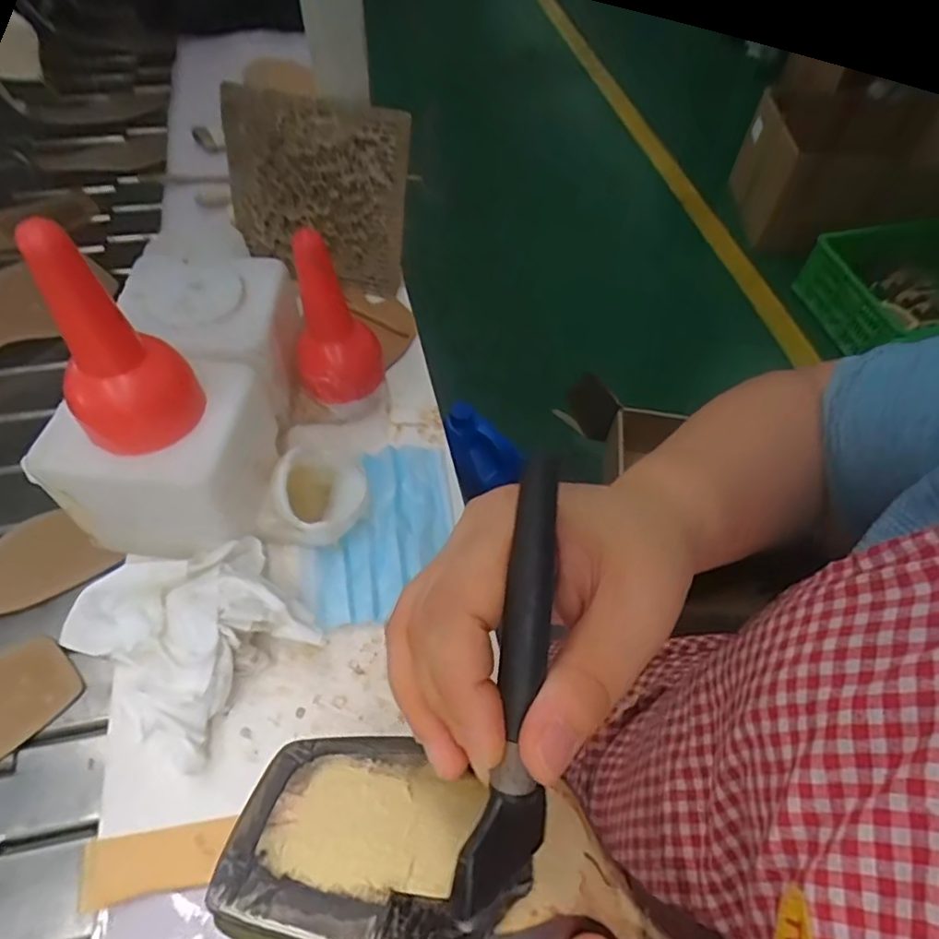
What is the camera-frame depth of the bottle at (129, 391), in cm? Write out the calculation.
Opposite edges: (15, 236), (278, 432)
True size across the view ~ 20.3 cm
Apparent size = sqrt((278 - 15)**2 + (432 - 236)**2) = 328 px
Focal length ~ 600 px
Distance = focal length * true size / apparent size = 600 * 20.3 / 328 = 37.1 cm
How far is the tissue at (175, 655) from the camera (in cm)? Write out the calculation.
Opposite edges: (134, 739), (303, 606)
True size across the view ~ 14.2 cm
Apparent size = sqrt((303 - 134)**2 + (739 - 606)**2) = 215 px
Distance = focal length * true size / apparent size = 600 * 14.2 / 215 = 39.6 cm
